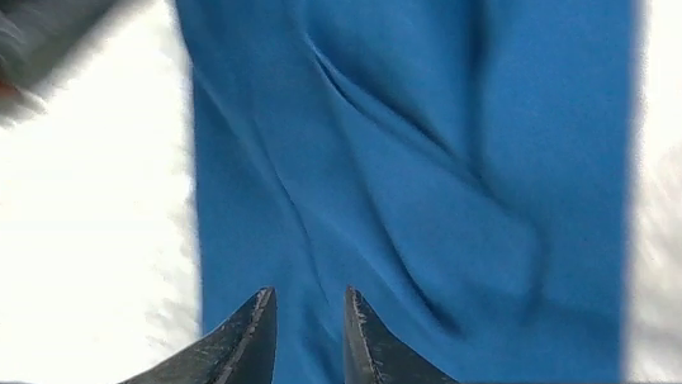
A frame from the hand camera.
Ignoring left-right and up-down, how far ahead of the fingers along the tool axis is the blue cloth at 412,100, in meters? 0.096
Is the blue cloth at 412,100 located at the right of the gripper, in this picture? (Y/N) Y.
